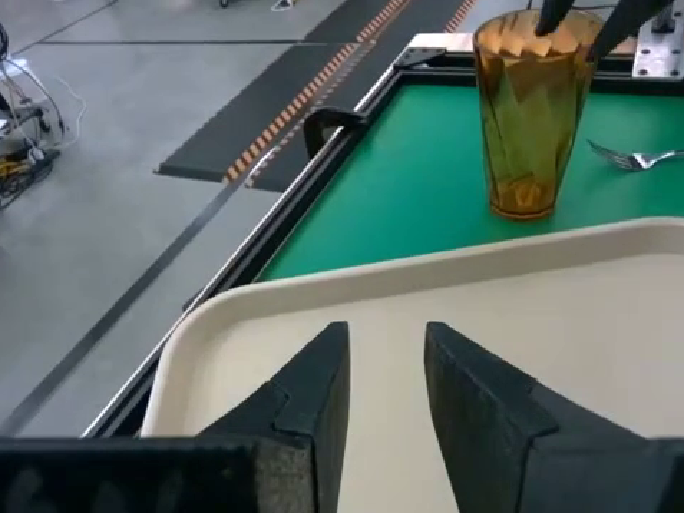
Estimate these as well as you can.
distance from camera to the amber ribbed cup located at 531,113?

Approx. 33.6 centimeters.

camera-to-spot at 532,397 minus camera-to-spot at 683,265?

Approx. -28.0 centimeters.

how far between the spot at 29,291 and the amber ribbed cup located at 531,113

Approx. 211.8 centimeters.

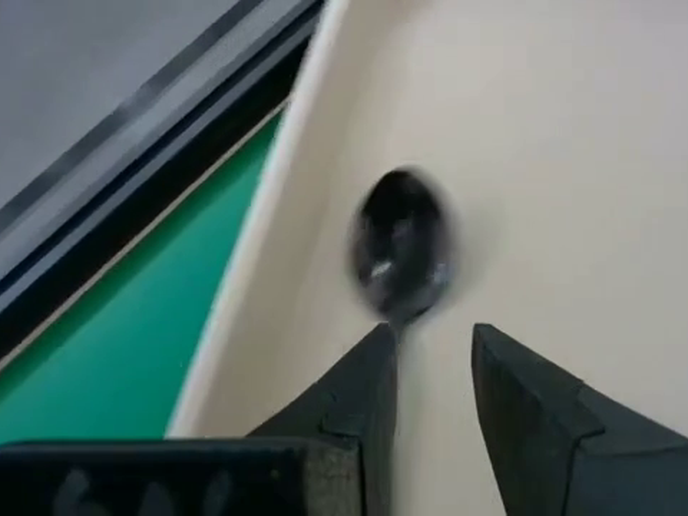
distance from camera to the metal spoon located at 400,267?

Approx. 17.3 centimeters.

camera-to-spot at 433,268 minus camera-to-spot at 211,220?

Approx. -4.3 centimeters.

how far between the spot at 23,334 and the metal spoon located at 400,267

Approx. 16.5 centimeters.

